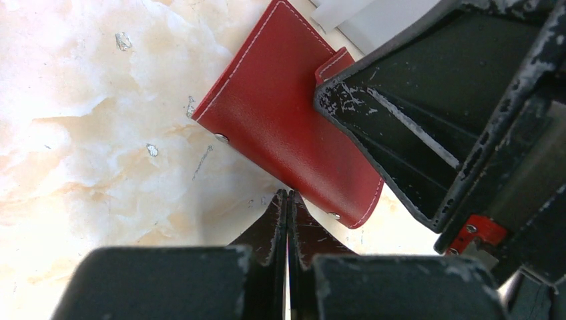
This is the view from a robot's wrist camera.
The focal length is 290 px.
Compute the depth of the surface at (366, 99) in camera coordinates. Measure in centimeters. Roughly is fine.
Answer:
11 cm.
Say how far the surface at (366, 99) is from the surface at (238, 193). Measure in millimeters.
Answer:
75 mm.
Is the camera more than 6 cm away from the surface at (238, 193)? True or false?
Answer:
True.
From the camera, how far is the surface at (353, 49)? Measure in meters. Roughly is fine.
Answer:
0.18 m.
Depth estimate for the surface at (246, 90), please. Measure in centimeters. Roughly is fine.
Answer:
13 cm.
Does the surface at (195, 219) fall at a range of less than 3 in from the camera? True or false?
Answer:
False.
